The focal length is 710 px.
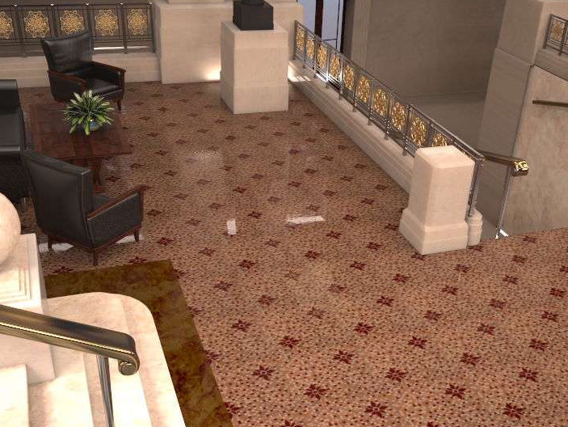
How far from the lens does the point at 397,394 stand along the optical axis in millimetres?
4444

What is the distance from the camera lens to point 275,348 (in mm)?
4842

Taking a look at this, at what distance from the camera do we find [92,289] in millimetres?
5431

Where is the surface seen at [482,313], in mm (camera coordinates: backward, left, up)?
(-5273, -1505, -753)

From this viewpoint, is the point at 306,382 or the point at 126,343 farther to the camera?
the point at 306,382

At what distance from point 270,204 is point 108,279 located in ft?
6.03

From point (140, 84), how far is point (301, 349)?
6.00 m

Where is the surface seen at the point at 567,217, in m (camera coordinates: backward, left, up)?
(-11.08, -4.49, -0.05)

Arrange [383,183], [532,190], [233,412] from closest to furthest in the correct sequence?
[233,412]
[383,183]
[532,190]

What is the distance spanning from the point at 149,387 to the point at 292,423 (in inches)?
37.0

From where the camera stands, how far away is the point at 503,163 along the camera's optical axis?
6018mm

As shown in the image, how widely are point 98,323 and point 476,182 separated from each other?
326cm

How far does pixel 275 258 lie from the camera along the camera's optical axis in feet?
19.4

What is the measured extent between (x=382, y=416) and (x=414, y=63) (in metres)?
16.1

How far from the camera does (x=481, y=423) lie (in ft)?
13.8

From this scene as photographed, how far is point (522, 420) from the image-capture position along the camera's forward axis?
13.9 ft

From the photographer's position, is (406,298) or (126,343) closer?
(126,343)

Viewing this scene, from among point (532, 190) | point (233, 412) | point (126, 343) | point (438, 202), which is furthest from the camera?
point (532, 190)

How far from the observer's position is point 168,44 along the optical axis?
9.69 m

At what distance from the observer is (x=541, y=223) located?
11.7 meters

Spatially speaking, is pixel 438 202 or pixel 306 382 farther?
pixel 438 202

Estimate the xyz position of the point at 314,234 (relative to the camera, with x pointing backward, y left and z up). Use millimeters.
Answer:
(-6288, -272, -191)

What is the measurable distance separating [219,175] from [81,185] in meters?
2.18
